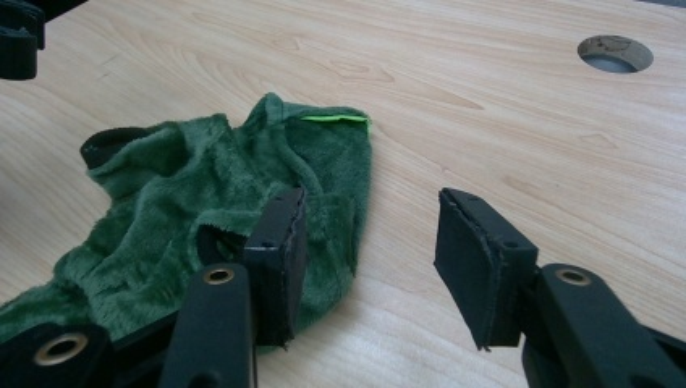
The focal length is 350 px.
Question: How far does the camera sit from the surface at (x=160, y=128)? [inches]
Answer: 9.1

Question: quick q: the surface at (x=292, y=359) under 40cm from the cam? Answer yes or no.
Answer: yes

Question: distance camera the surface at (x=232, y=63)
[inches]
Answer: 12.5

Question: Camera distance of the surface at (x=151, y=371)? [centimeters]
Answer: 5.9

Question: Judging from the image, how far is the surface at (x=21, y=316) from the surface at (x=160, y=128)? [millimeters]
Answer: 125

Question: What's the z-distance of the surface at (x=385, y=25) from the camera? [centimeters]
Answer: 32.5

